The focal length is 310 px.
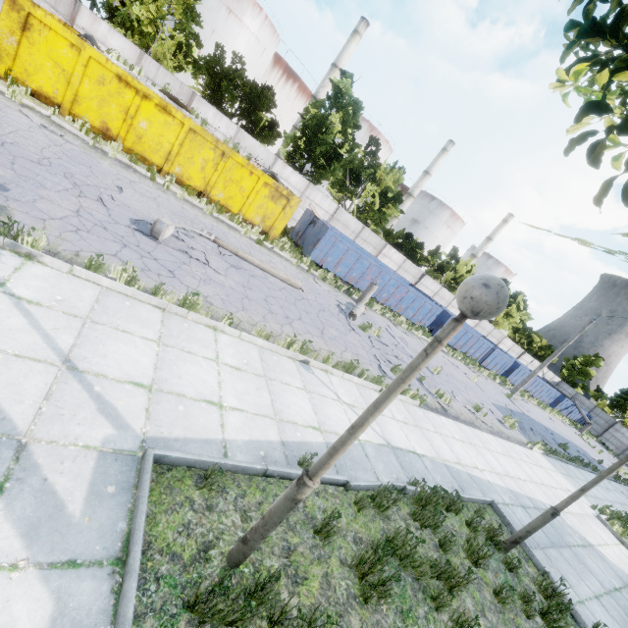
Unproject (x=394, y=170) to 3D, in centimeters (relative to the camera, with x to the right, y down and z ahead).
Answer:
(716, -1272, 2778)

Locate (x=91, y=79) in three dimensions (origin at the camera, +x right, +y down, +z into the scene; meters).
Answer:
(-8.09, -8.52, 11.43)

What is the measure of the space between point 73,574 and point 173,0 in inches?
981

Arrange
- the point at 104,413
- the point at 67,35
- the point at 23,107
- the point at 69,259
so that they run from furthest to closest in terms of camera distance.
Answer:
the point at 67,35, the point at 23,107, the point at 69,259, the point at 104,413

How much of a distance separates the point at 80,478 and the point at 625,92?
588 cm

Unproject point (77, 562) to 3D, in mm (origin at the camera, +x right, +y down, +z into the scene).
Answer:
(-1812, 1902, 2400)

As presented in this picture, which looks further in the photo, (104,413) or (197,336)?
(197,336)

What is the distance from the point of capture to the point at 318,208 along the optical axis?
24.0 meters

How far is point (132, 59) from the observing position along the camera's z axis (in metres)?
16.7

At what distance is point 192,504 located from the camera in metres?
3.28

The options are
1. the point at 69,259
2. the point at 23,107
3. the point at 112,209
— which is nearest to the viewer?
the point at 69,259

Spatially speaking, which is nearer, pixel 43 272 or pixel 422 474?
pixel 43 272

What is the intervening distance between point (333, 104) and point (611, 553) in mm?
27278

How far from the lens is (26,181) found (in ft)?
21.1

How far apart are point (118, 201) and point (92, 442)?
7387 millimetres

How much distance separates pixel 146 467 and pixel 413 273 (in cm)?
2973

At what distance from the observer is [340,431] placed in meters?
6.09

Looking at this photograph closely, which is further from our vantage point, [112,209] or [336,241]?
[336,241]

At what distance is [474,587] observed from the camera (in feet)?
16.0

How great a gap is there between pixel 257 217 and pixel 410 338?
1126cm

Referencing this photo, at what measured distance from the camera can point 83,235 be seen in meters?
6.12

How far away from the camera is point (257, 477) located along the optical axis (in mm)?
4051

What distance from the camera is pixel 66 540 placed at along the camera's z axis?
97.1 inches
